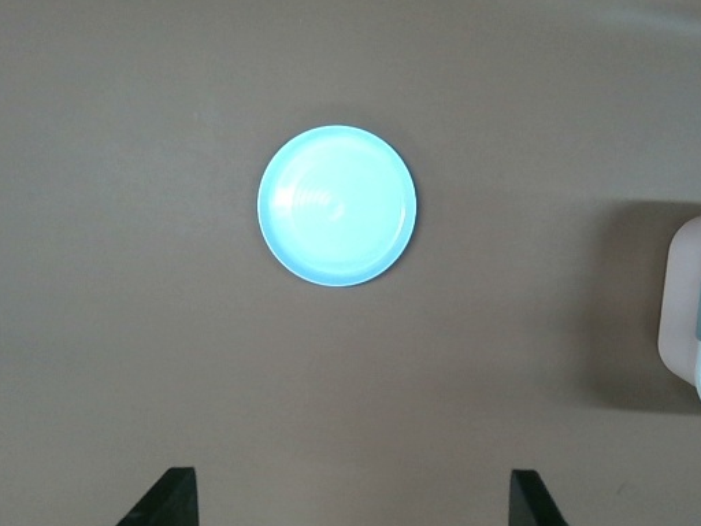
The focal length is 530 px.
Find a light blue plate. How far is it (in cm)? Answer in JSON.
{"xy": [337, 191], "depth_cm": 62.5}
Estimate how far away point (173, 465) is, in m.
0.675
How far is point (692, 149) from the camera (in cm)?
62.2
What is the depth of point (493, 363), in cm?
65.4
